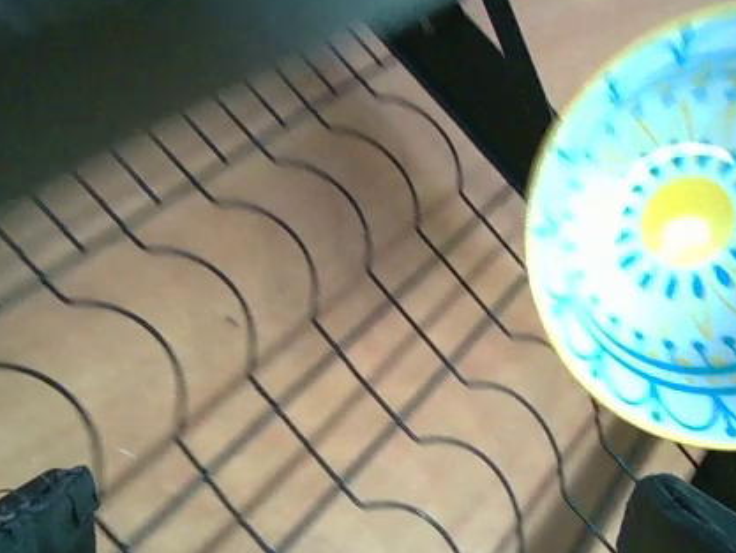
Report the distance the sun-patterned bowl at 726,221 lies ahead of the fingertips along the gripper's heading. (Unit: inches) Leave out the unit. 5.2
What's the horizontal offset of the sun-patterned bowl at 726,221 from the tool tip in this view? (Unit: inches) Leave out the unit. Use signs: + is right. +4.5
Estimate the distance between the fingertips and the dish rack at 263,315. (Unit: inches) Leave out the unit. 8.1
